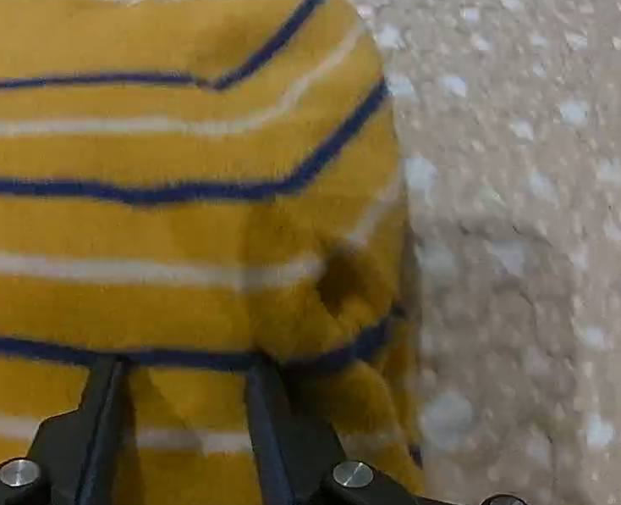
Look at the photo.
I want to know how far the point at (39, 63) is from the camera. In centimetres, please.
approximately 15.0 centimeters
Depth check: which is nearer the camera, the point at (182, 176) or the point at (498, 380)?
the point at (182, 176)
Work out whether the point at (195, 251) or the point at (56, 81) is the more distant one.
the point at (56, 81)
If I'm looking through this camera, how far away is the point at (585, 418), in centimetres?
approximately 13.6 centimeters
